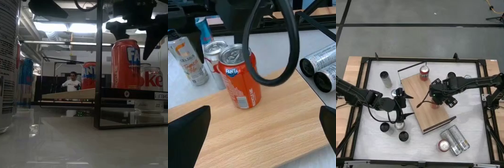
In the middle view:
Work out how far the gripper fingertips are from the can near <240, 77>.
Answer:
142mm
